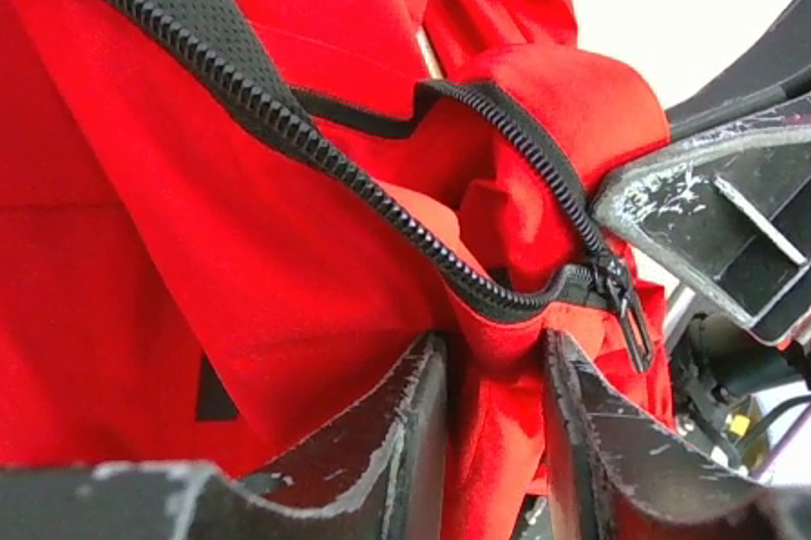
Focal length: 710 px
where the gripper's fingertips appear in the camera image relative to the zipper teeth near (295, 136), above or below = below
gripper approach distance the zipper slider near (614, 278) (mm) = 13
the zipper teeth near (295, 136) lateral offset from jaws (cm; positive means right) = -3.4
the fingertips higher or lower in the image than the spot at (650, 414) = higher
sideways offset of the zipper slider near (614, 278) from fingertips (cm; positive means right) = +2.5
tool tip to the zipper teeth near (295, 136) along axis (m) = 0.010
